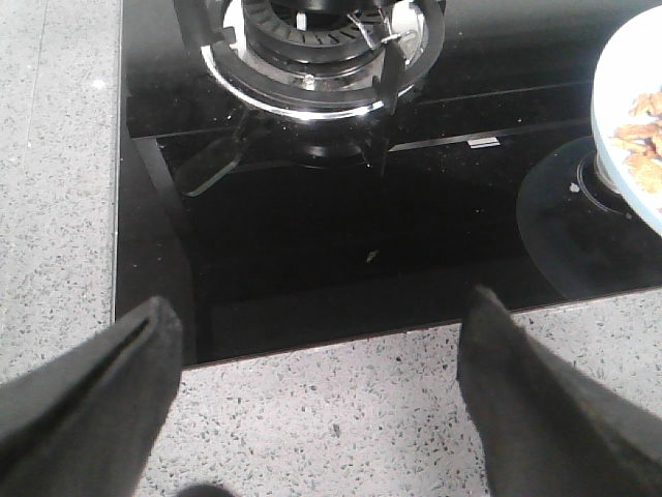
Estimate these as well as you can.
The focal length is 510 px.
Prompt: At what distance from the camera does the spot at pixel (379, 143) appear? Report lengths in meters. Tell me briefly.
Response: About 0.342 m from the camera.

Prompt: Is it the spot at pixel (278, 98) or the spot at pixel (618, 281) that's farther from the camera? Answer in a sentence.
Response: The more distant is the spot at pixel (278, 98).

Prompt: From the camera, how far is the spot at pixel (223, 57)? Report lengths in meters. Tell me briefly.
Response: Approximately 0.355 m.

Prompt: The spot at pixel (23, 27) and the spot at pixel (244, 304): which is further from the camera? Answer in a sentence.
Response: The spot at pixel (23, 27) lies farther out.

Prompt: how far is it the spot at pixel (23, 27) to the spot at pixel (244, 304)
Report lengths in meters. Tell me briefly.
Response: Estimated: 0.296 m.

Prompt: How far from the camera would you say the spot at pixel (386, 254) is? Report lengths in meters. Tell me briefly.
Response: Looks like 0.299 m.

